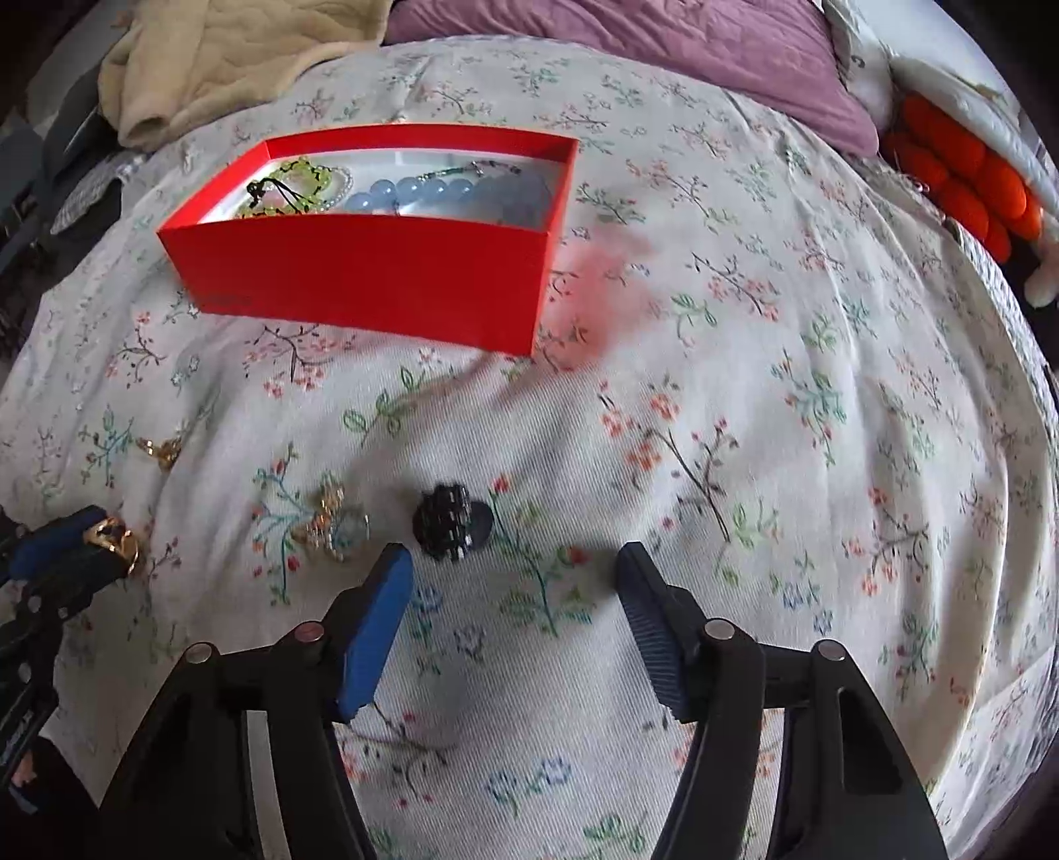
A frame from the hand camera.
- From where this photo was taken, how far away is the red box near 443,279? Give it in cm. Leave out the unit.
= 12.5
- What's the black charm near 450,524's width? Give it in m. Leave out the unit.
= 0.022
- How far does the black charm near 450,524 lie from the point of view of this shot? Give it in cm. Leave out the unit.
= 11.1
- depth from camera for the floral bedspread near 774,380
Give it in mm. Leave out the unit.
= 150
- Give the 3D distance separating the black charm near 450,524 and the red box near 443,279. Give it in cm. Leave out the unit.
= 7.8
